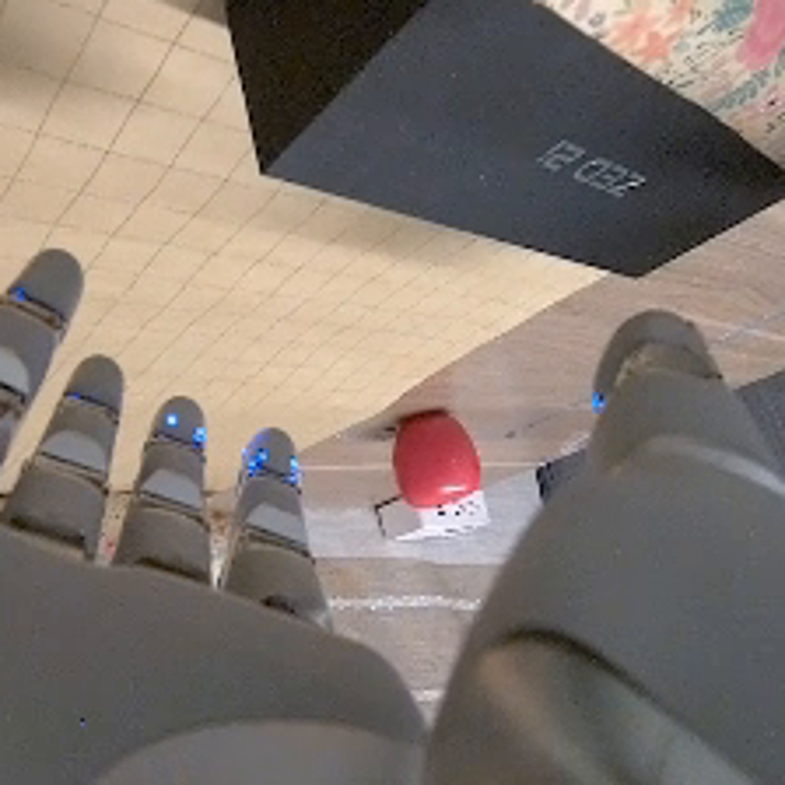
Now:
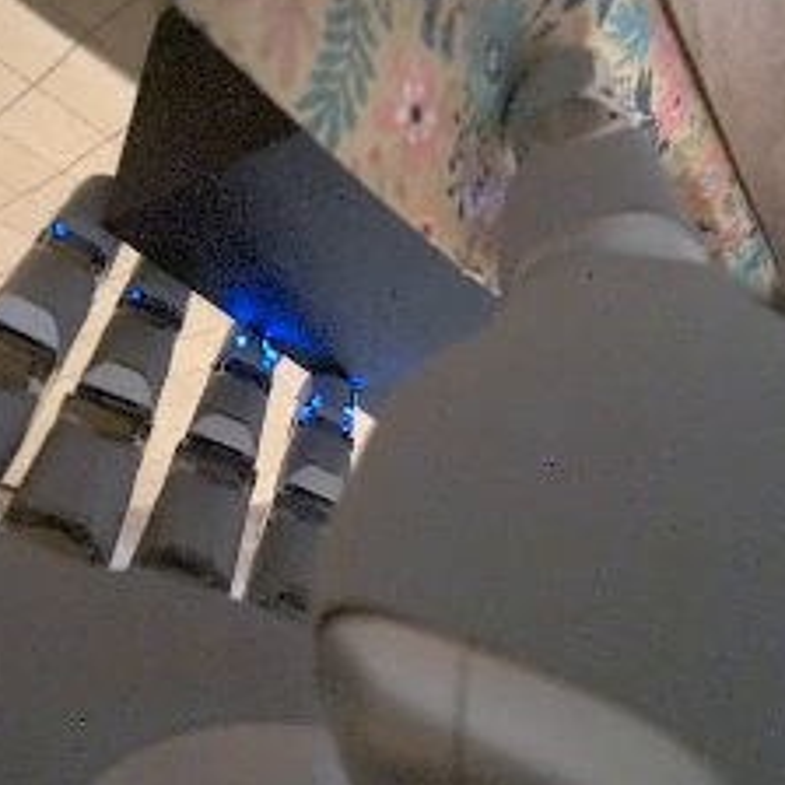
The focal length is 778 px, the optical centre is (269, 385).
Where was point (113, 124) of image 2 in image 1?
[204, 106]
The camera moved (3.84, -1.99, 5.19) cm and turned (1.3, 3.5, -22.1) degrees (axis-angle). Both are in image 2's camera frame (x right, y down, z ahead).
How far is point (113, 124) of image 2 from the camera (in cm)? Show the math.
Match in image 1: (204, 106)
Lens distortion: small, but non-square pixels can throw off triangulation
Estimated depth ≈ 21.8 cm
